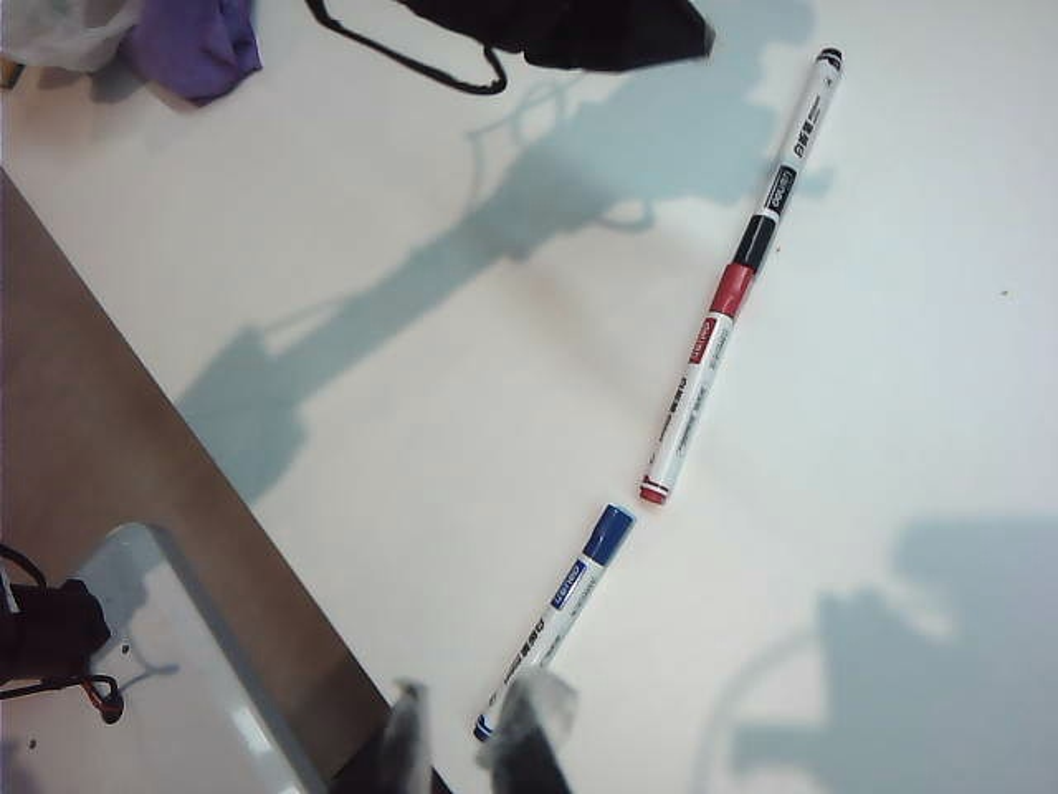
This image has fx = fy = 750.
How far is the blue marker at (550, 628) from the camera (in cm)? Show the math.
True span ≈ 14.7 cm
Edges: (482, 741), (623, 509)
Span in the image = √((623 − 482)² + (741 − 509)²) = 271 px
Distance = focal length × true span / span in the image = 750 × 14.7 / 271 = 40.7 cm
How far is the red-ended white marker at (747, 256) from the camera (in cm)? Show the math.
True span ≈ 29.0 cm
Edges: (648, 501), (833, 49)
Span in the image = √((833 − 648)² + (501 − 49)²) = 488 px
Distance = focal length × true span / span in the image = 750 × 29.0 / 488 = 44.6 cm
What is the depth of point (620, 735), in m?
0.40
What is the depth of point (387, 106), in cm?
57.2
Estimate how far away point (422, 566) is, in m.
0.46
